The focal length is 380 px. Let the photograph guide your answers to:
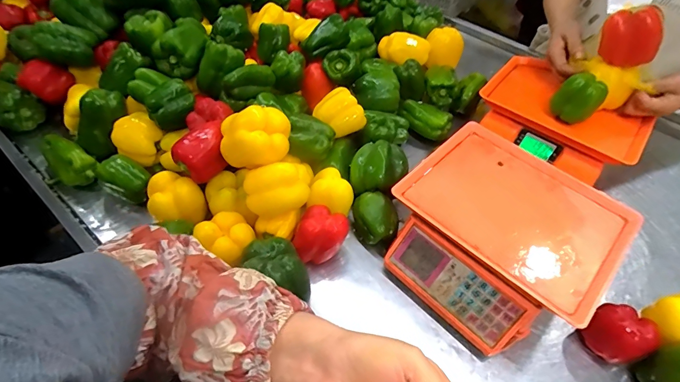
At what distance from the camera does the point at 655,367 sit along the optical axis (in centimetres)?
49.7

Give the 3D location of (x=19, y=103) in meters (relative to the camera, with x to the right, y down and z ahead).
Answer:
(-0.637, -0.175, 0.748)

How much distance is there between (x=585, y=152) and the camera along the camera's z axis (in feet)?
2.203

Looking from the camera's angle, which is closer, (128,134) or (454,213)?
(454,213)

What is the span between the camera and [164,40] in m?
0.700

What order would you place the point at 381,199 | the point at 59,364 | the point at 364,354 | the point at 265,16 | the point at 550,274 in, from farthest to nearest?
the point at 265,16 > the point at 381,199 > the point at 550,274 > the point at 364,354 > the point at 59,364

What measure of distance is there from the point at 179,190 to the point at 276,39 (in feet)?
1.323

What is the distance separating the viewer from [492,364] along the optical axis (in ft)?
1.759

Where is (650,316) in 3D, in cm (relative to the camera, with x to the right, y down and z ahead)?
(44.7, 18.0, 54.0)

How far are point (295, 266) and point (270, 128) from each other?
209mm

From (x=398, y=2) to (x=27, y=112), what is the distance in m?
0.897

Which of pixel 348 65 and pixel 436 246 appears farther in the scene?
pixel 348 65

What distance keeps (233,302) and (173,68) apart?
59.8cm

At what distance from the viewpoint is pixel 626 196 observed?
744 mm

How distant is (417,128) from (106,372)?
695 mm

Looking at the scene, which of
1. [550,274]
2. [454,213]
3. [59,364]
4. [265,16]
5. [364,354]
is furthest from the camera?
[265,16]

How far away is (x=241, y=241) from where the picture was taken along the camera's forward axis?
0.554 meters

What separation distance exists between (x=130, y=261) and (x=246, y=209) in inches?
12.15

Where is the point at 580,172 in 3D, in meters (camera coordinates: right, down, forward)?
(0.436, -0.034, 0.681)

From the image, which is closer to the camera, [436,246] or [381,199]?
[436,246]

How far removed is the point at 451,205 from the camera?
572 millimetres

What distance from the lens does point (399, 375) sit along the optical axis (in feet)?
0.748

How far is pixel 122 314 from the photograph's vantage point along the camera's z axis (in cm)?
26.3
